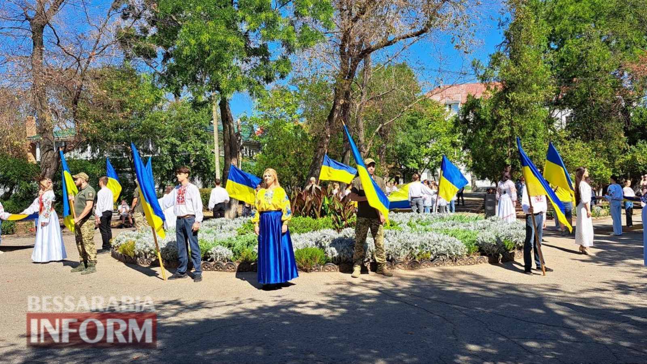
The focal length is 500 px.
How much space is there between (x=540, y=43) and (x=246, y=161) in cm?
2961

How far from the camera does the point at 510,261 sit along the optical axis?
951 centimetres

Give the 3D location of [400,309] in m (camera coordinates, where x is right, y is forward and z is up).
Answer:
(0.94, 6.16, -1.56)

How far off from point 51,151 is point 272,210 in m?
14.7

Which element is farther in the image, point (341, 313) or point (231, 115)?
point (231, 115)

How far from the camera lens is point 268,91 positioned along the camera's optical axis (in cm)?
1686

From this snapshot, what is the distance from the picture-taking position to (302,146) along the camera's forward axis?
80.3ft

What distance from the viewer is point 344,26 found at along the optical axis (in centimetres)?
1552

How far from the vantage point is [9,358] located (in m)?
4.52

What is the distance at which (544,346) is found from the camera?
15.4 ft

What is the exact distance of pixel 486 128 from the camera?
2325cm

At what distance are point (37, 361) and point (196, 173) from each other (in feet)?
121

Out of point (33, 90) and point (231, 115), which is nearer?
point (33, 90)

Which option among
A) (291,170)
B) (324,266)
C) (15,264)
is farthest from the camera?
(291,170)

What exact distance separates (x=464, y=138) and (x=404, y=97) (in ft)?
13.1

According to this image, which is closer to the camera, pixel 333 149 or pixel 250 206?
pixel 250 206

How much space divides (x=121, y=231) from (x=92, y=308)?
1228 cm

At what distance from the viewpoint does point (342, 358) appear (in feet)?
14.6

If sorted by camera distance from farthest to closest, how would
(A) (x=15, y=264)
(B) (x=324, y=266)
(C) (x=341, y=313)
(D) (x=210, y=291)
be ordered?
(A) (x=15, y=264)
(B) (x=324, y=266)
(D) (x=210, y=291)
(C) (x=341, y=313)

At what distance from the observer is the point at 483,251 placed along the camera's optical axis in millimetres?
9359

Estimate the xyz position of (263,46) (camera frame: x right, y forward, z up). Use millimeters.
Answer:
(-2033, 16906, 4556)

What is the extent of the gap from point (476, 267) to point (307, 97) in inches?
1017

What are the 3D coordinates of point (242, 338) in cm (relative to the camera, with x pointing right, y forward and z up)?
(-81, 504, -157)
